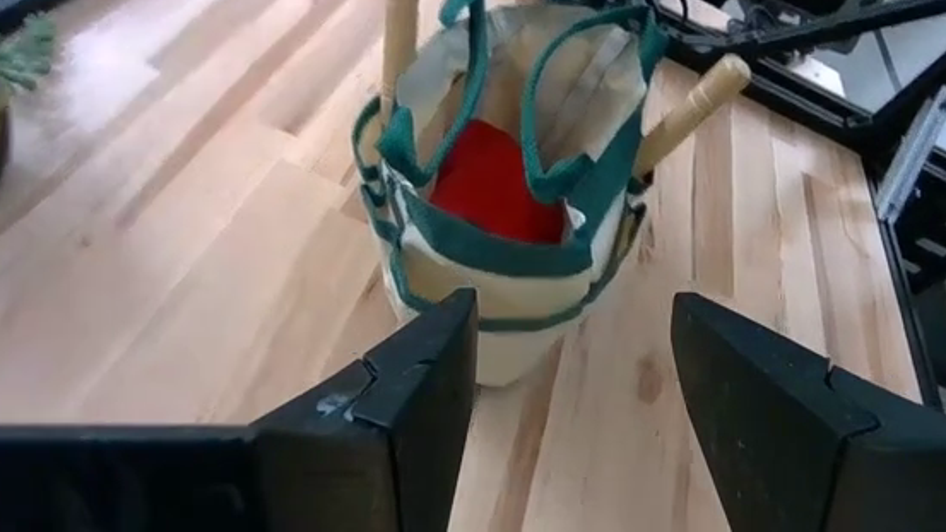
the 3d offset from hand to the wooden handle at pixel 724,79 in hand frame -> Right: 9.2 centimetres; up: 3.0 centimetres; forward: 19.7 centimetres.
